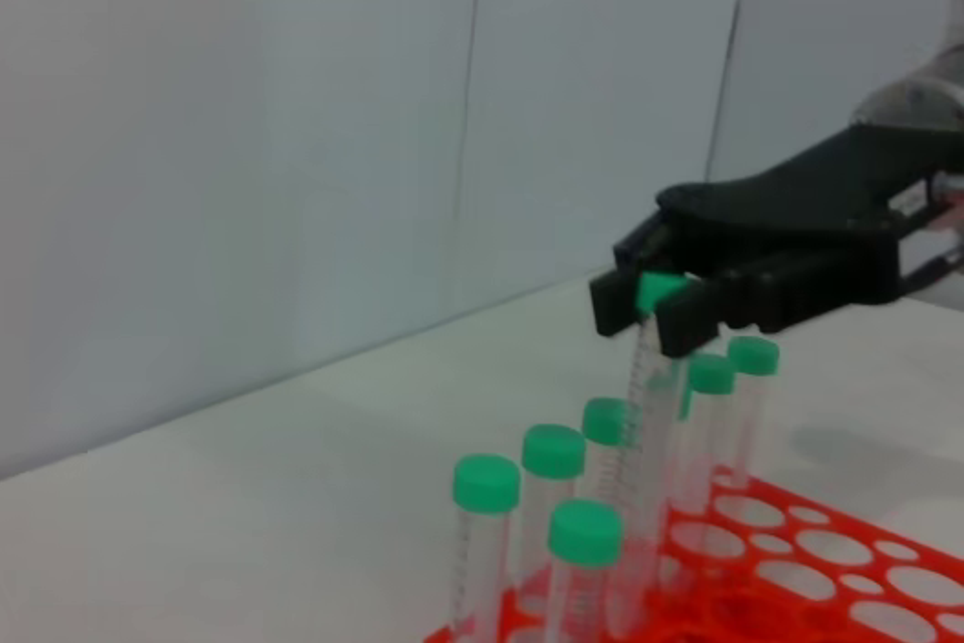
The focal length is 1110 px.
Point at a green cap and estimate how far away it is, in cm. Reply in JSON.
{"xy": [585, 527], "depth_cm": 32.4}
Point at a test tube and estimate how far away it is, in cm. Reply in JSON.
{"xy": [486, 484], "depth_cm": 34.5}
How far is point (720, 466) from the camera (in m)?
0.475
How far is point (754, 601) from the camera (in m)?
0.412
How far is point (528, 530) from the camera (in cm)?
38.2
